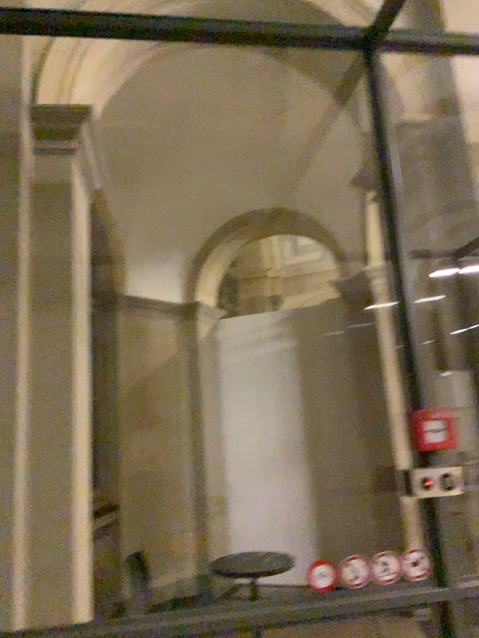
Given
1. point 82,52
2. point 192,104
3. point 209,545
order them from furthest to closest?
point 192,104 → point 82,52 → point 209,545

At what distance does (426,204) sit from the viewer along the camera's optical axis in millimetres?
2812

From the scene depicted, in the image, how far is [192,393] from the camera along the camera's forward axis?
1.76m

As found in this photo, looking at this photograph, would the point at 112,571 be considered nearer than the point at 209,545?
No

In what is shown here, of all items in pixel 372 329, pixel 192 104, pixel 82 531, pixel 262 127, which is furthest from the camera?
pixel 262 127

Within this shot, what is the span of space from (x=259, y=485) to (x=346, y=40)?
177cm

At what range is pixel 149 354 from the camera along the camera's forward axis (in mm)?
1766

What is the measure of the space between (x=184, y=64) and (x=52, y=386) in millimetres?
2634

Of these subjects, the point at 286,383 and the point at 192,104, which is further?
the point at 192,104

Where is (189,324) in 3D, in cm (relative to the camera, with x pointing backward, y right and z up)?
(-178, -16, -4)

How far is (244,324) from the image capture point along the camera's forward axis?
1.82m

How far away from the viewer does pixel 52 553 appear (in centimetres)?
205

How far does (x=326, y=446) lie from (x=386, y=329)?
462mm

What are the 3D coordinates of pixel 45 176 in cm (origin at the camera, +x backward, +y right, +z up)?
(-238, -87, 61)

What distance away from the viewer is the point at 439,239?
8.88 feet

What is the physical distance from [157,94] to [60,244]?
2410 mm

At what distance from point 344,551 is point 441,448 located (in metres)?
0.47

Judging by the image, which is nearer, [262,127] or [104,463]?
[104,463]

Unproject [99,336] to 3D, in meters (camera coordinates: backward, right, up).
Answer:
(-2.32, -0.61, -0.11)

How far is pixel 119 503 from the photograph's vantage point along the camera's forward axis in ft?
5.40

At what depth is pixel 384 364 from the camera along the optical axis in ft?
5.95

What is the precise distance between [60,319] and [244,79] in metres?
2.73

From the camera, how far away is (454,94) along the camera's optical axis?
2.73m
